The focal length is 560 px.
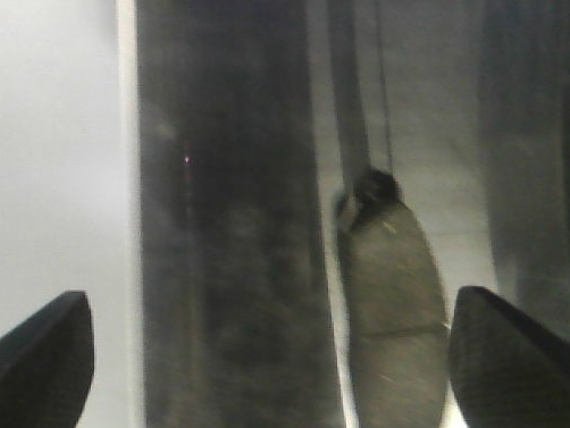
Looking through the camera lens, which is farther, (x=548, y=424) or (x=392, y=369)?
(x=392, y=369)

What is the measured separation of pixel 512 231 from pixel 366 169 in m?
0.068

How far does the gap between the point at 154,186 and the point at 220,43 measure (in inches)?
2.39

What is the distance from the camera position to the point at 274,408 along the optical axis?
0.223 m

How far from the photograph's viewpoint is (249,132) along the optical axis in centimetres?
21.6

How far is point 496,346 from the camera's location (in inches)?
4.00

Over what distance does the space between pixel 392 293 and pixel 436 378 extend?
0.055 m

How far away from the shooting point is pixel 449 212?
9.13 inches

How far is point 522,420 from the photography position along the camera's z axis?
3.45 inches

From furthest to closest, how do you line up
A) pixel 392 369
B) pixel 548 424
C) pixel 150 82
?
1. pixel 392 369
2. pixel 150 82
3. pixel 548 424

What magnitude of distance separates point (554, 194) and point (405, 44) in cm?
8.9

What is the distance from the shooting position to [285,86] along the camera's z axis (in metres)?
0.218

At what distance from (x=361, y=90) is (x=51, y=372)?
0.169m

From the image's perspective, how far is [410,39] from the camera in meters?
0.226

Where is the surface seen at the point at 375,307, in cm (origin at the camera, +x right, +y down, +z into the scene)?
(3.6, 3.7, 22.9)

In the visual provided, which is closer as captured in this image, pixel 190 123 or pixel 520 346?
pixel 520 346

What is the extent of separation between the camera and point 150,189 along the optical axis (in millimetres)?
212

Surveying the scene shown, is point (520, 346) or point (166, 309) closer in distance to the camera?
point (520, 346)

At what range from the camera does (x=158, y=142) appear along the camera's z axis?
0.693ft

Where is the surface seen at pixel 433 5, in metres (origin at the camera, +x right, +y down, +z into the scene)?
(0.060, -0.085, 0.226)

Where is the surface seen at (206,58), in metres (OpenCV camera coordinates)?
(-0.030, -0.060, 0.213)

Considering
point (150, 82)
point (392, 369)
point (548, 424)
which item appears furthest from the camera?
point (392, 369)

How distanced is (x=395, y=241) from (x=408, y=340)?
1.58 inches
